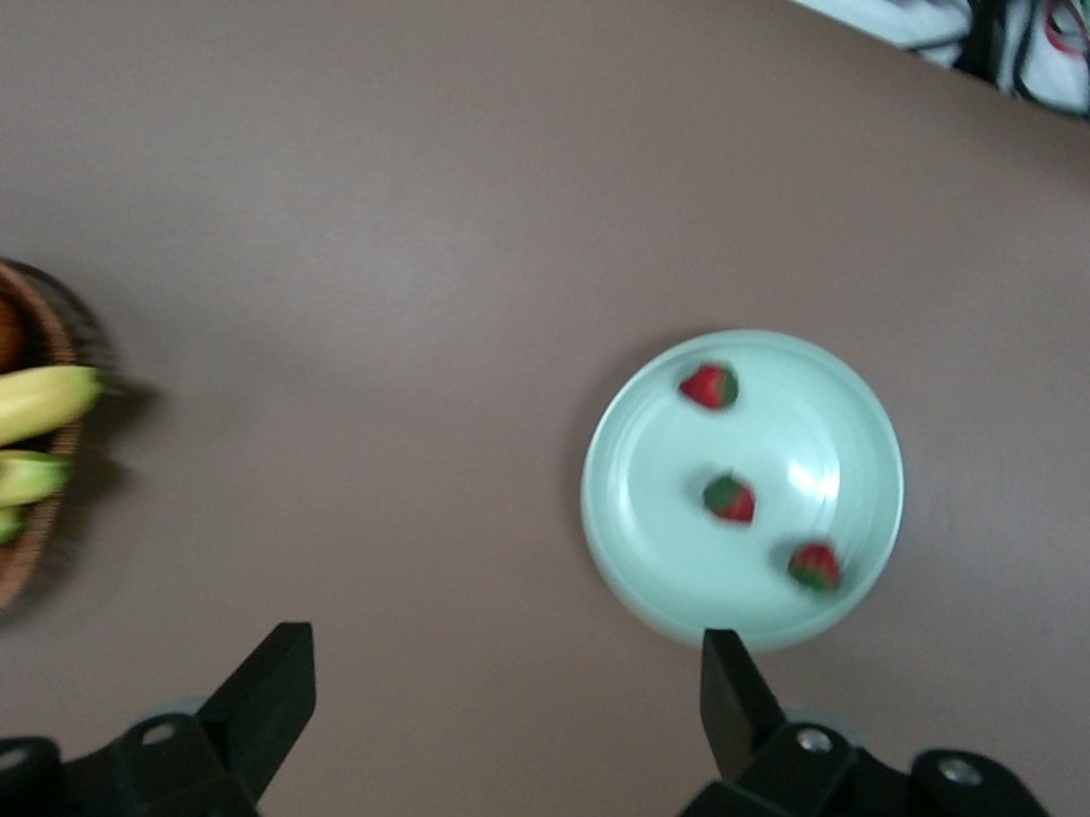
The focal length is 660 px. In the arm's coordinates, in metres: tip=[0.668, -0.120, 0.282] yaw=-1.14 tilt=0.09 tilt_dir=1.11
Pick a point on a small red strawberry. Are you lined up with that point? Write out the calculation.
Small red strawberry: at (709, 387)
Going straight down, the gripper lands at: (561, 501)
Gap right in the picture ≈ 0.095 m
Gap up in the picture ≈ 0.074 m
Picture right, in the arm's axes = (cos(yaw), sin(yaw)) = (cos(-1.14), sin(-1.14)) = (0.418, -0.909)
Picture up, in the arm's axes = (-sin(yaw), cos(yaw)) = (0.909, 0.418)
Move = gap right × picture right + gap up × picture up = 0.095 × (0.418, -0.909) + 0.074 × (0.909, 0.418) = (0.107, -0.055) m
Target = tip + move = (0.668, -0.120) + (0.107, -0.055) = (0.775, -0.175) m
Distance to move = √(0.107² + (-0.055)²) = 0.120 m
Lined up (within 0.02 m)? 0.120 ≥ 0.02, so no
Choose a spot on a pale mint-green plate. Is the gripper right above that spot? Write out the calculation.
Pale mint-green plate: at (808, 433)
Going straight down, the gripper lands at: (561, 501)
Gap right in the picture ≈ 0.163 m
Gap up in the picture ≈ 0.044 m
Picture right, in the arm's axes = (cos(yaw), sin(yaw)) = (cos(-1.14), sin(-1.14)) = (0.418, -0.909)
Picture up, in the arm's axes = (-sin(yaw), cos(yaw)) = (0.909, 0.418)
Move = gap right × picture right + gap up × picture up = 0.163 × (0.418, -0.909) + 0.044 × (0.909, 0.418) = (0.108, -0.130) m
Target = tip + move = (0.668, -0.120) + (0.108, -0.130) = (0.776, -0.250) m
Distance to move = √(0.108² + (-0.130)²) = 0.169 m
Lined up (within 0.02 m)? 0.169 ≥ 0.02, so no
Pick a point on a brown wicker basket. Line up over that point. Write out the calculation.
Brown wicker basket: at (51, 344)
Going straight down, the gripper lands at: (561, 501)
Gap right in the picture ≈ -0.342 m
Gap up in the picture ≈ 0.112 m
Picture right, in the arm's axes = (cos(yaw), sin(yaw)) = (cos(-1.14), sin(-1.14)) = (0.418, -0.909)
Picture up, in the arm's axes = (-sin(yaw), cos(yaw)) = (0.909, 0.418)
Move = gap right × picture right + gap up × picture up = -0.342 × (0.418, -0.909) + 0.112 × (0.909, 0.418) = (-0.041, 0.358) m
Target = tip + move = (0.668, -0.120) + (-0.041, 0.358) = (0.627, 0.238) m
Distance to move = √((-0.041)² + 0.358²) = 0.360 m
Lined up before the move (within 0.02 m)? 0.360 ≥ 0.02, so no
